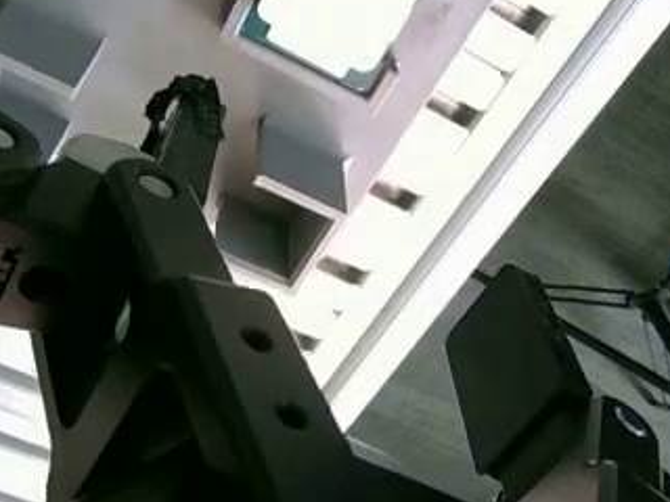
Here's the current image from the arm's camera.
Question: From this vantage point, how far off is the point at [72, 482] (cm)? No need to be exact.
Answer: 10 centimeters.

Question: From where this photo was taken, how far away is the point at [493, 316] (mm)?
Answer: 156 millimeters.

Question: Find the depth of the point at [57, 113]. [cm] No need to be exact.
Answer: 29 centimeters.

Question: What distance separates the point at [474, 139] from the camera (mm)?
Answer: 311 millimeters.

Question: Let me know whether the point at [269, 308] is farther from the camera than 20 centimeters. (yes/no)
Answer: No.

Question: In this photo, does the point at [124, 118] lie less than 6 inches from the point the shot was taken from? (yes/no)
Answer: No.

